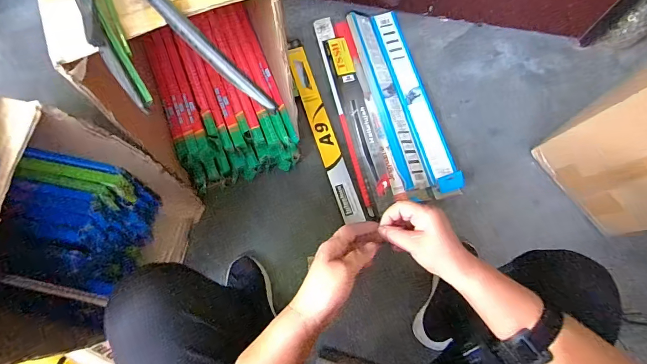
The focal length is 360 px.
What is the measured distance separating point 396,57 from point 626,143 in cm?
55.7

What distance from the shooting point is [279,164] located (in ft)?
2.939

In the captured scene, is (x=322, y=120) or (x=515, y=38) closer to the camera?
(x=322, y=120)

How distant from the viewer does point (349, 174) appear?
2.942 ft

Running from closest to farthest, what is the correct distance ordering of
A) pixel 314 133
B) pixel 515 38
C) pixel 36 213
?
1. pixel 36 213
2. pixel 314 133
3. pixel 515 38

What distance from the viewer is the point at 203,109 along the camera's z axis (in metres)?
0.856

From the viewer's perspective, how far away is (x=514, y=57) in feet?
3.369

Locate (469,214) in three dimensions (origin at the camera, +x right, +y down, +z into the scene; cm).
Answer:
(37.0, 8.2, 92.2)

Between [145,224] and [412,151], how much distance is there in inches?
25.91

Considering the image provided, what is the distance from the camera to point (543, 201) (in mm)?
904

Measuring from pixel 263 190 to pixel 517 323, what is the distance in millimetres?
669

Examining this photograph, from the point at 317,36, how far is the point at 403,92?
29.2cm

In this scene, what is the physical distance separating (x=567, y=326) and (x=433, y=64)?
0.810m

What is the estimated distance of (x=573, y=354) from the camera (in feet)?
1.166

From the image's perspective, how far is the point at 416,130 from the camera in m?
0.941

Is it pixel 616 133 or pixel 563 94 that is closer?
pixel 616 133

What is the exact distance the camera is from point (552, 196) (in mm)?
902

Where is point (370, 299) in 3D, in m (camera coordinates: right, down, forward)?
(0.107, 0.266, 0.822)

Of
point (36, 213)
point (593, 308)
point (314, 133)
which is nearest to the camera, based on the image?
point (593, 308)

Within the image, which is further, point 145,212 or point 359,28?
point 359,28

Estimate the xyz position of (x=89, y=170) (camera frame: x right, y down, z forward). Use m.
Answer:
(-0.444, -0.021, 0.688)

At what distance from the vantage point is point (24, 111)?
15.49 inches

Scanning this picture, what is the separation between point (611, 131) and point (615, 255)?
1.078 ft
